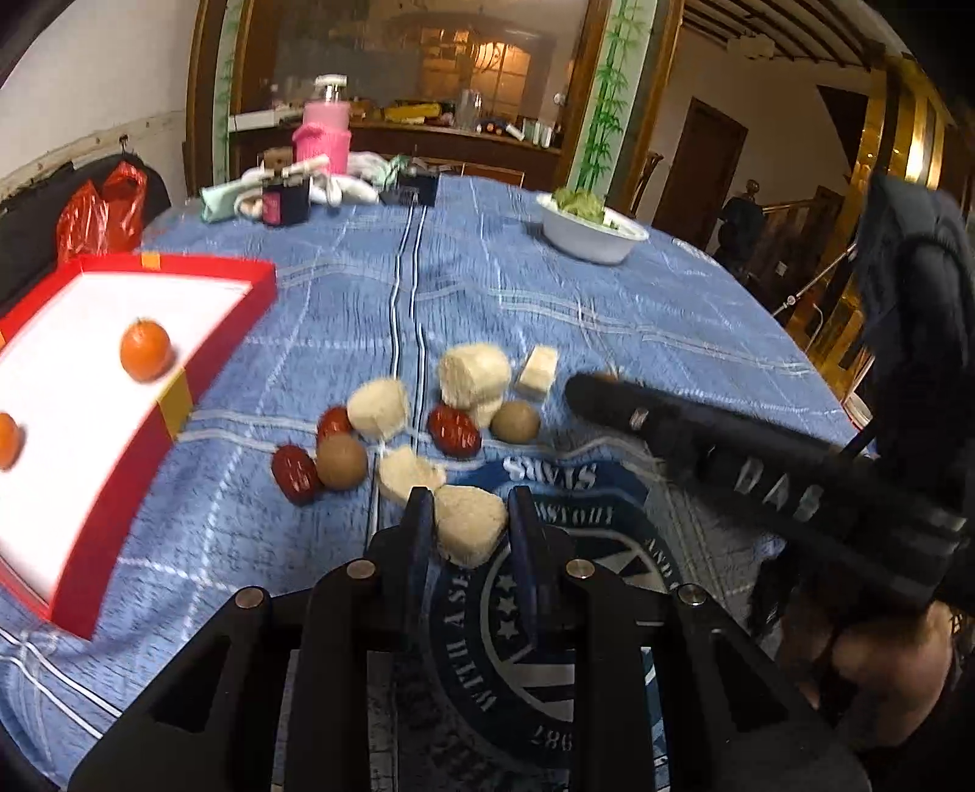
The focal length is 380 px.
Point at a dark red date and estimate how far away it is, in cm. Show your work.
Position in the image: (451, 430)
Edge pixels: (432, 411), (475, 454)
Span in the image = √((475 − 432)² + (454 − 411)²) = 61 px
True span ≈ 2.8 cm
Depth = focal length × true span ÷ span in the image = 380 × 2.8 ÷ 61 = 17.4 cm
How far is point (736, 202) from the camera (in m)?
2.184
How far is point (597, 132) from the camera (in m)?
1.055
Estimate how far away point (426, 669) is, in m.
0.098
